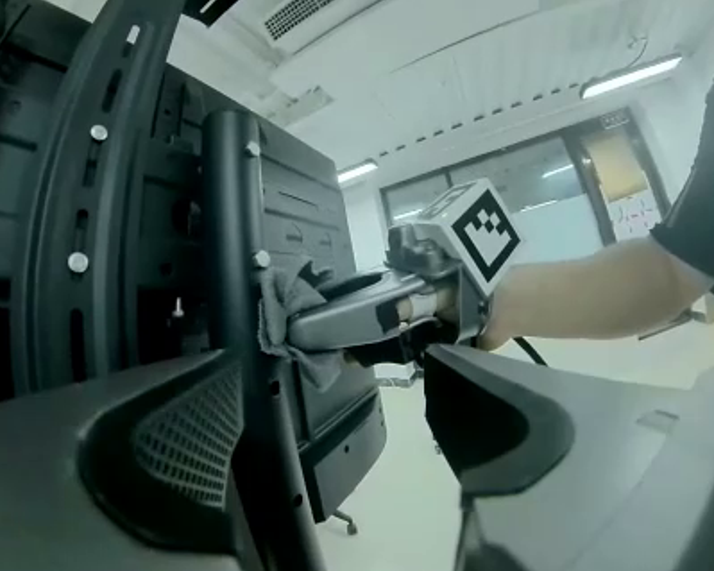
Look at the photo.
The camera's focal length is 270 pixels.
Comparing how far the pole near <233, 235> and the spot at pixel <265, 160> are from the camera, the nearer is the pole near <233, 235>.
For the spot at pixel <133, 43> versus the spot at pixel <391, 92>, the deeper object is the spot at pixel <391, 92>.
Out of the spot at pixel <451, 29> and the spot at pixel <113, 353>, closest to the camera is the spot at pixel <113, 353>.
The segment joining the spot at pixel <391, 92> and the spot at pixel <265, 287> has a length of 2.551m.
